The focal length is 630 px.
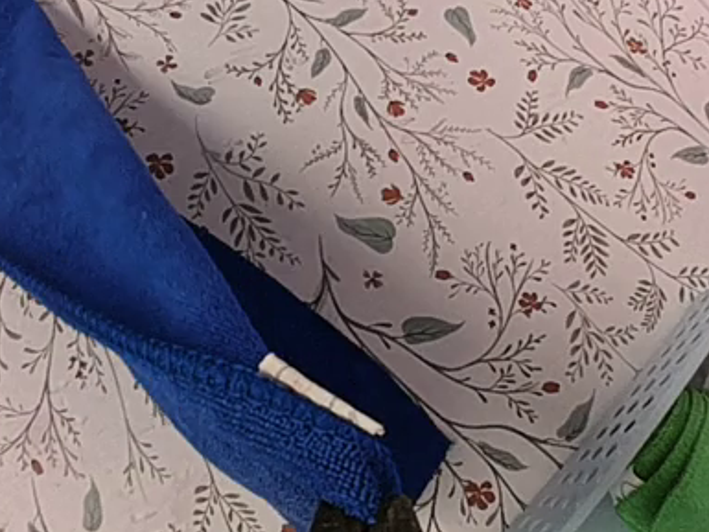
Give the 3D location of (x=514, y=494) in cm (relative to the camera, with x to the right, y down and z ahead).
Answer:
(8.2, 11.9, 30.3)

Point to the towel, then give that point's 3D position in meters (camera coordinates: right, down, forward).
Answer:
(8, 150), at (-0.178, -0.056, 0.285)

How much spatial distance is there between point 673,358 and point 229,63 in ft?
0.983

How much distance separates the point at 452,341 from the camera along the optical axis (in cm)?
32.4

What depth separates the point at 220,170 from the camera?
1.104ft

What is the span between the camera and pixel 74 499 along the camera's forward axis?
277 mm

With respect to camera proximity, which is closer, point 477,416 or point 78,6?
point 477,416

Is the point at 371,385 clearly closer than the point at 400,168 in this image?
Yes

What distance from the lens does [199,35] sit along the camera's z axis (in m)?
0.361

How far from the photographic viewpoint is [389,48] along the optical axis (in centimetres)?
37.3

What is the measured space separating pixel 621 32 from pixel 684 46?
0.056m

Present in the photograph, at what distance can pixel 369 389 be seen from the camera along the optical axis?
30.2cm

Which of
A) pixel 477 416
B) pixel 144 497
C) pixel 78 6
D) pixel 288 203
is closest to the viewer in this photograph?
pixel 144 497

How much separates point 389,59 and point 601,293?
0.621ft

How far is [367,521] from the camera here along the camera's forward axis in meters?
0.087

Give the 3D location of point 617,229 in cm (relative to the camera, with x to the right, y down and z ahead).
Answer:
(15.8, -2.0, 35.4)

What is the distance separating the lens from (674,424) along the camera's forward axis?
0.262 m
